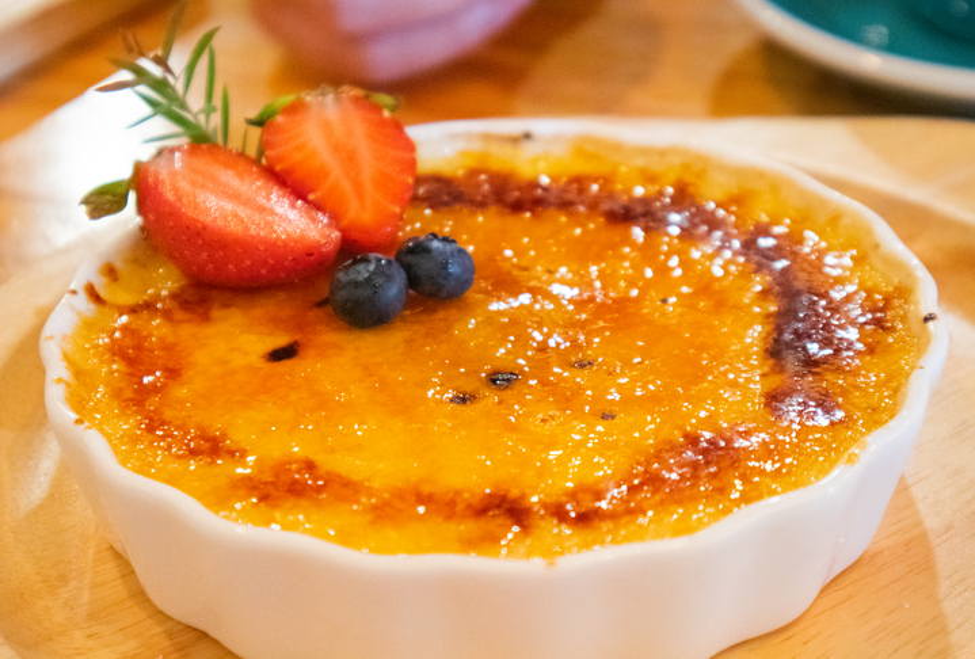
width of the blueberry at (368, 290): 1.2 cm.
true width of the sliced strawberry at (231, 217): 2.0 cm.
object length the dessert at (518, 373): 12.4 cm.
the sliced strawberry at (231, 217) tip-to-tip length: 3.2 cm.
the dessert at (518, 373) depth from viewpoint: 18.4 cm.
